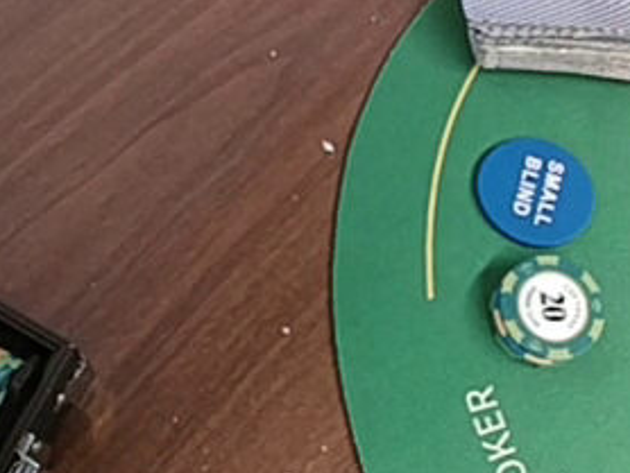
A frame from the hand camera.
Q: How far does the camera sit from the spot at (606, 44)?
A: Close to 302 mm.
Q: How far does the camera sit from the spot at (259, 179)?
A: Close to 301 mm.
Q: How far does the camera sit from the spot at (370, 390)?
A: Close to 264 mm.
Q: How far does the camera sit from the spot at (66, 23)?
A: Close to 335 mm.
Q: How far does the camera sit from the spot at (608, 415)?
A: Close to 260 mm.
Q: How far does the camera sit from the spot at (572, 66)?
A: Close to 310 mm.
